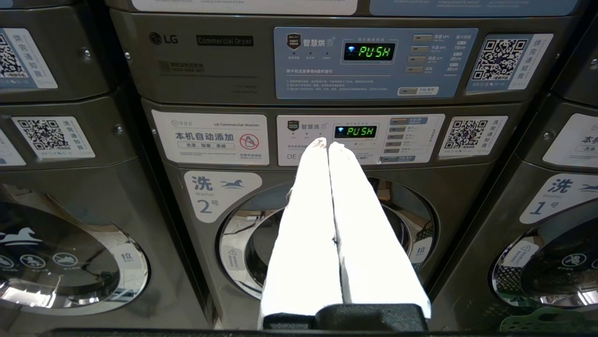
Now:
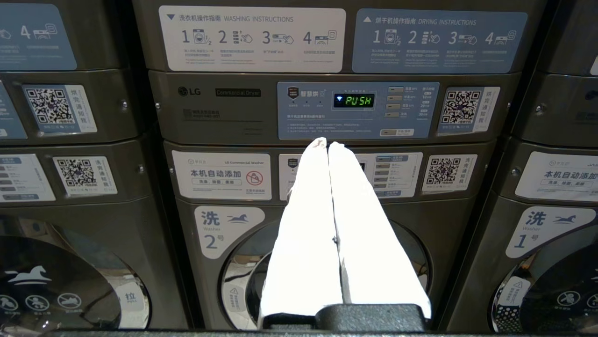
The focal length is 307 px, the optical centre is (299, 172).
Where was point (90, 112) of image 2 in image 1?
[44, 63]
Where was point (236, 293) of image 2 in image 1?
[234, 254]
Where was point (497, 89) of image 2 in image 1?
[549, 36]
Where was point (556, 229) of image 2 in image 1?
[579, 196]
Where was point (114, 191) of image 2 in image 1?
[91, 154]
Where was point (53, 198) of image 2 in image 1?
[23, 163]
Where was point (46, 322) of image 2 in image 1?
[48, 274]
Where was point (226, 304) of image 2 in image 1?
[225, 264]
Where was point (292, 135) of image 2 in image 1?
[292, 93]
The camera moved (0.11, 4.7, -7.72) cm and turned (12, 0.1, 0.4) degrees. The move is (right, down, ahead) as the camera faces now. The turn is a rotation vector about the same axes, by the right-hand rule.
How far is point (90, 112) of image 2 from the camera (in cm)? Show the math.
Match in image 1: (44, 63)
Lens distortion: small
With the camera's turn undone = (44, 63) rotated by (-12, -0.1, -0.4) degrees = (55, 133)
Shift in x = 55 - 90 = -35 px
Pixels from centre = 55 - 299 = -244 px
Depth = (focal length · move right - pixels from centre · move ahead) / shift = (307 · 0.11 - (-244) · (-7.72)) / (-35) = (33.77 - 1883.68) / (-35) = -1849.91 / (-35) = 52.9 cm
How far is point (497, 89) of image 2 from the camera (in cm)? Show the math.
Match in image 1: (549, 36)
Lens distortion: small
With the camera's turn undone = (549, 36) rotated by (-12, -0.1, -0.4) degrees = (531, 106)
Shift in x = 531 - 497 = 34 px
Pixels from centre = 531 - 299 = 232 px
Depth = (focal length · move right - pixels from centre · move ahead) / shift = (307 · 0.11 - 232 · (-7.72)) / 34 = (33.77 - (-1791.04)) / 34 = 1824.81 / 34 = 53.7 cm
